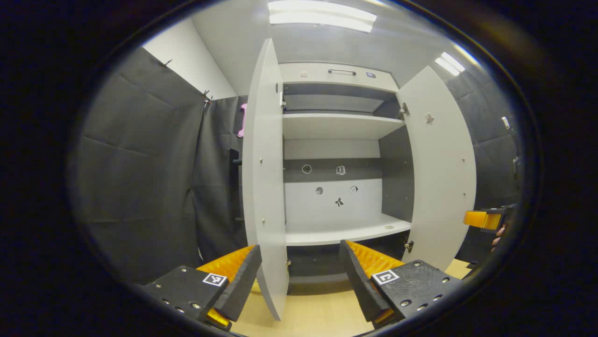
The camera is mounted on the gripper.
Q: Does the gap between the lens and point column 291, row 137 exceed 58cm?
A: No
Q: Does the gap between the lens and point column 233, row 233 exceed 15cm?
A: Yes
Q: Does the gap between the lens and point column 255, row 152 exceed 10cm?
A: No
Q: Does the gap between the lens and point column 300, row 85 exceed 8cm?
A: Yes
